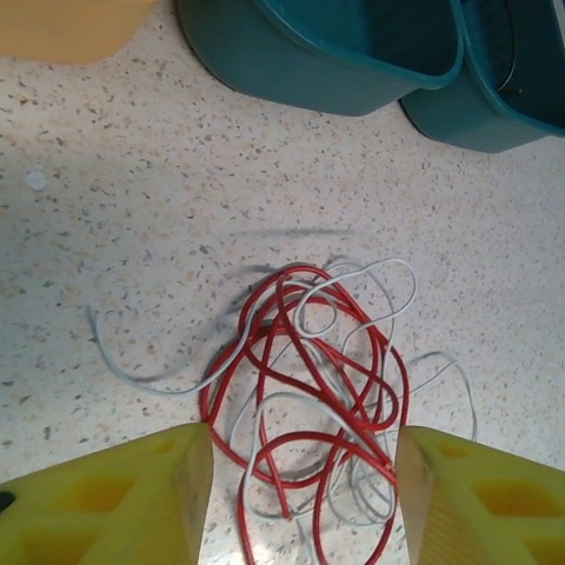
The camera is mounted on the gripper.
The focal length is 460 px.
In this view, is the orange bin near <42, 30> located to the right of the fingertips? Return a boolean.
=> False
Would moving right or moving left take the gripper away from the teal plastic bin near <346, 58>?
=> Left
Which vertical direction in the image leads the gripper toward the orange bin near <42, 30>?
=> Up
